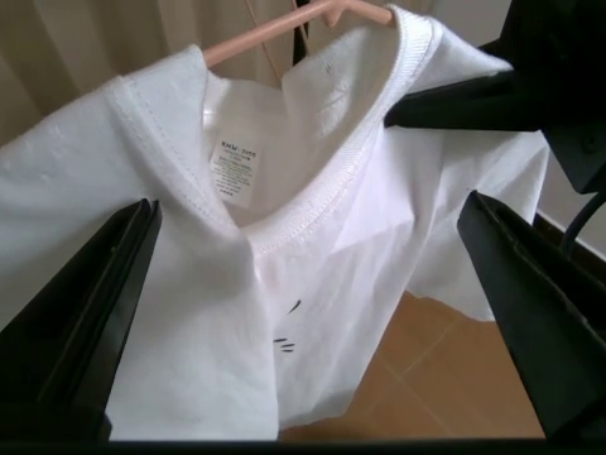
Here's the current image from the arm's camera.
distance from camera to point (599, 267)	148.4 cm.
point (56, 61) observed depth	70.9 cm.
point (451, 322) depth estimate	142.9 cm.
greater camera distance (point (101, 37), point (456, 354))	Point (456, 354).
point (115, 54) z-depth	78.3 cm.
